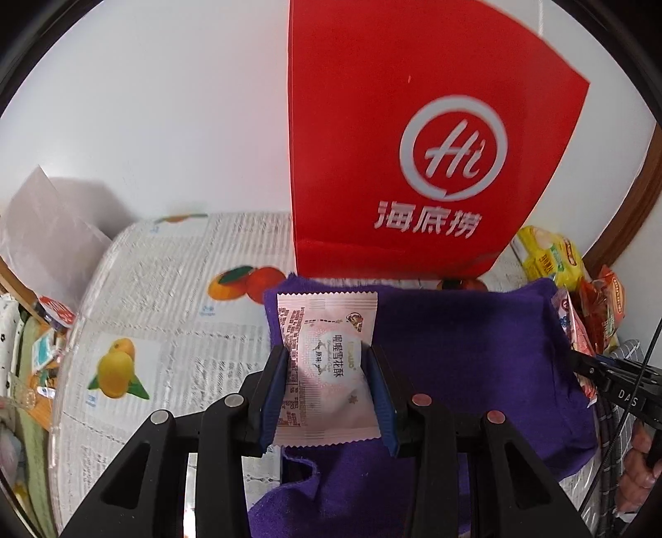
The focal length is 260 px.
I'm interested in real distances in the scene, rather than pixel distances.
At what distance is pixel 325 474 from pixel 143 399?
168 mm

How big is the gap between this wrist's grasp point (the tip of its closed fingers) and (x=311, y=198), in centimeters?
11.4

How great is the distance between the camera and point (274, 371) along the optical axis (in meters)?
0.090

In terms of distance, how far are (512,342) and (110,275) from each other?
19.38 inches

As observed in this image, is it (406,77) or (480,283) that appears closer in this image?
(406,77)

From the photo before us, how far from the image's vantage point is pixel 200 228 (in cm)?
29.7

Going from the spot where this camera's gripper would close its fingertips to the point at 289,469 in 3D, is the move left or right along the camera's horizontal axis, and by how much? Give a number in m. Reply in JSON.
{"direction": "left", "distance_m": 0.023}

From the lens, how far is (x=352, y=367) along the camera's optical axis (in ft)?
0.353

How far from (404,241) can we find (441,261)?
0.173ft

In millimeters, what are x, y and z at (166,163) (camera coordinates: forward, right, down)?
(248, -203, -157)

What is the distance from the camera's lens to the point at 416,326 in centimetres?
22.1

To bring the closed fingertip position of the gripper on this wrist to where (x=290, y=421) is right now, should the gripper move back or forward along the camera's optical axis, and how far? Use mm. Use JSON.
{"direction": "back", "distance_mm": 23}

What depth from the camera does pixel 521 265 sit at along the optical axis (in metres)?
0.306

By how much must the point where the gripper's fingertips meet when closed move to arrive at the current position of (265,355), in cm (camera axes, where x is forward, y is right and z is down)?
(7.8, -5.2, 2.3)

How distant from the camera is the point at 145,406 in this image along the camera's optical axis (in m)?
0.164

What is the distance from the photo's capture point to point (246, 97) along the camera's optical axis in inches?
7.76

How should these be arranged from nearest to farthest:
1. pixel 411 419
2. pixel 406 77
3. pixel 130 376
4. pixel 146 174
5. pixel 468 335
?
pixel 411 419
pixel 406 77
pixel 130 376
pixel 468 335
pixel 146 174

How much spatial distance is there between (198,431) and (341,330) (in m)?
0.075

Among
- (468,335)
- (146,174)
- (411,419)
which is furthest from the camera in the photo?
(146,174)

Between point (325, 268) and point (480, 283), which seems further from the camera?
point (480, 283)

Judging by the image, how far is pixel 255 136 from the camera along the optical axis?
23.8 cm

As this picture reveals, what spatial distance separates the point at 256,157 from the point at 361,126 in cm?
17.3

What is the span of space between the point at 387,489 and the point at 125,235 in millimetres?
437

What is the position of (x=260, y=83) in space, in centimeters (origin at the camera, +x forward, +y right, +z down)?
(18.6, -6.5, -20.3)

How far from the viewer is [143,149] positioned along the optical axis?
0.731ft

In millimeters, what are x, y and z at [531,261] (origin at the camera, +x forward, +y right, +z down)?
(281, 299, -38)

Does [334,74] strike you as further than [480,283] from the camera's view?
No
